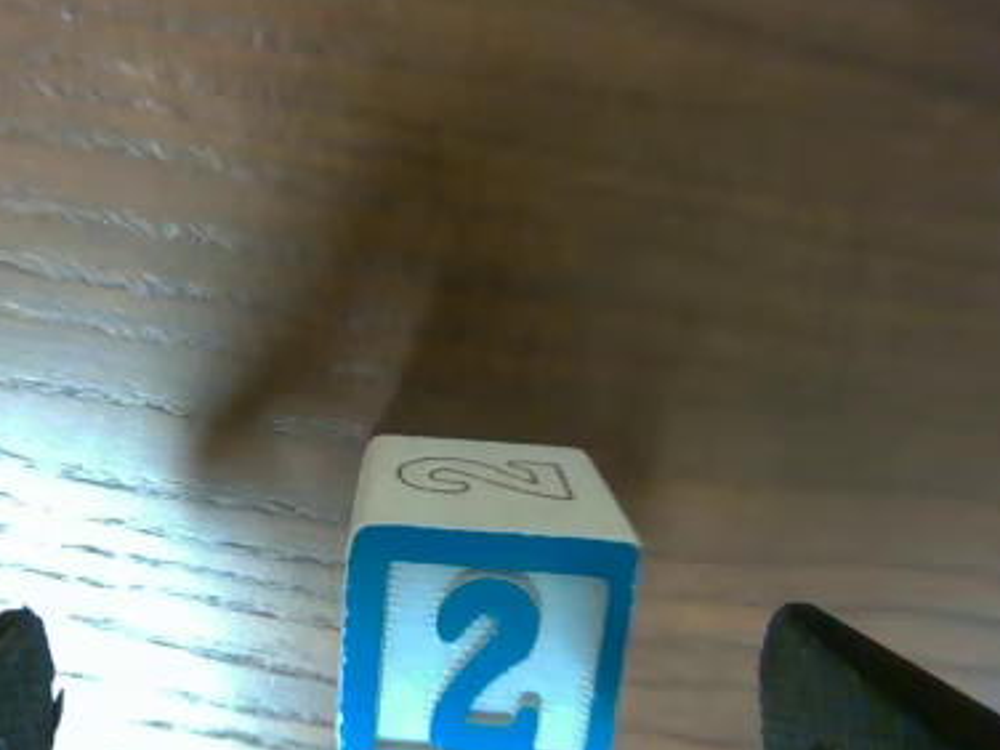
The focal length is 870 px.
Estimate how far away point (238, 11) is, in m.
0.108
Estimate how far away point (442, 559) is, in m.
0.089
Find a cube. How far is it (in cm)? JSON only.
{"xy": [493, 543], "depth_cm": 8.8}
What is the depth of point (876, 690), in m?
0.072
